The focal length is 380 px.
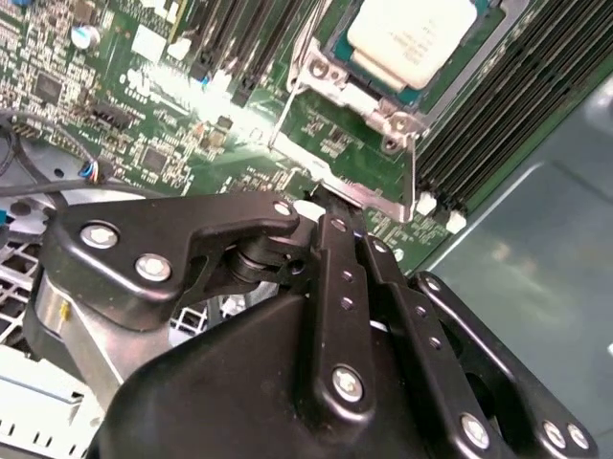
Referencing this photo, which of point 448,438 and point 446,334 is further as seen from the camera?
point 446,334

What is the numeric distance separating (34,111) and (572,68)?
0.26 metres

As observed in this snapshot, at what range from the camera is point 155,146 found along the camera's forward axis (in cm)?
19.8

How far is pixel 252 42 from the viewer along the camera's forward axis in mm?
167

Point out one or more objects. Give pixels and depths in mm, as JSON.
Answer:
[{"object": "cpu", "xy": [412, 39], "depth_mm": 161}]

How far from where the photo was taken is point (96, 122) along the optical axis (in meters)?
0.19

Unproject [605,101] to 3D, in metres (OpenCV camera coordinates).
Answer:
(0.137, -0.057, 0.171)

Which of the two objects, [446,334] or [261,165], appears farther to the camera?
[261,165]

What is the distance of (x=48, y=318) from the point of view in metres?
0.07

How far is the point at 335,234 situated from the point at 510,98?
124 millimetres

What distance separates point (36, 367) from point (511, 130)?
0.25m

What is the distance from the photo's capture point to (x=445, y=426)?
0.06m

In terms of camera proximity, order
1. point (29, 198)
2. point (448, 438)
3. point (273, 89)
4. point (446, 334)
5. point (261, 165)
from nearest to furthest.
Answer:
point (448, 438)
point (446, 334)
point (273, 89)
point (261, 165)
point (29, 198)

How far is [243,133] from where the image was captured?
0.19 m

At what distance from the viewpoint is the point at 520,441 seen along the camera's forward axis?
0.08 m

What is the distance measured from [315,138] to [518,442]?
0.493ft

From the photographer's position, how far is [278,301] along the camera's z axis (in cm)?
8.5

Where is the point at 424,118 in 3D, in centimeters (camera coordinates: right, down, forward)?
(5.8, -5.3, 18.3)
